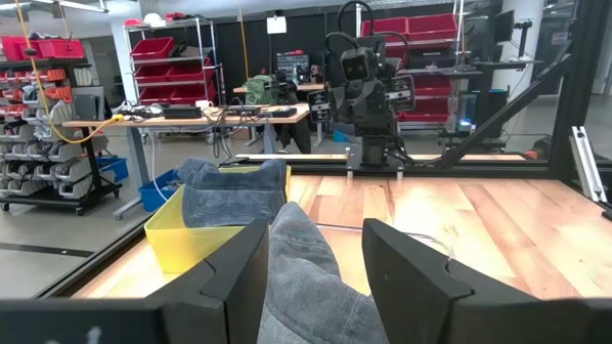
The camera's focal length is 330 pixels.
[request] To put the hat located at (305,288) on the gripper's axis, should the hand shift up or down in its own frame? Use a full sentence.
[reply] In the gripper frame, the vertical direction toward the hat located at (305,288) is down.
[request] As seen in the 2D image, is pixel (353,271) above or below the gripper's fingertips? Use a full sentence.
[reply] In the 2D image, pixel (353,271) is below the gripper's fingertips.
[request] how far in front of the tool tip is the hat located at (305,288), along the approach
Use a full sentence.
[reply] The hat located at (305,288) lies ahead of the gripper tips, along the gripper axis, by 7.0 cm.
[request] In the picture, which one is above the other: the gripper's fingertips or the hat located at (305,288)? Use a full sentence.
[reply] The gripper's fingertips appear above the hat located at (305,288) in the picture.
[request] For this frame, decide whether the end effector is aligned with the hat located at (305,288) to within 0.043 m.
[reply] No
